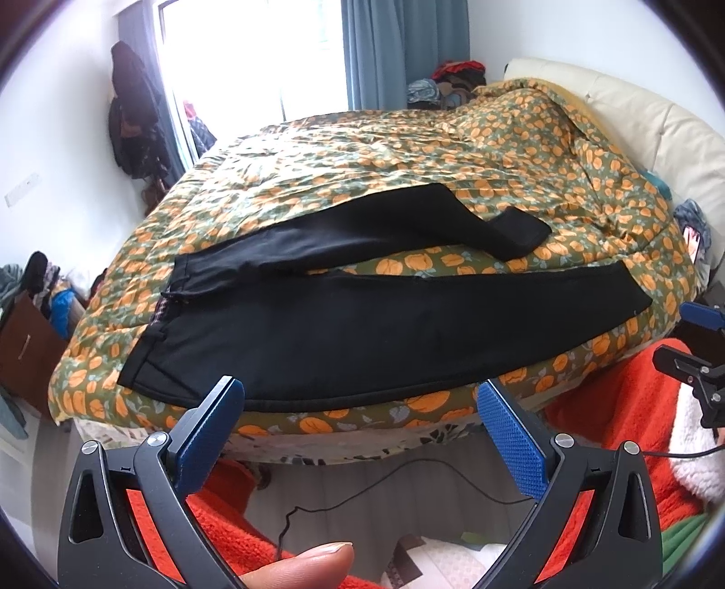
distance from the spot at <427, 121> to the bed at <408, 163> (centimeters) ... 82.0
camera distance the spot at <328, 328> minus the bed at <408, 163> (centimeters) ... -48.5
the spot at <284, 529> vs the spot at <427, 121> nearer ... spot at <284, 529>
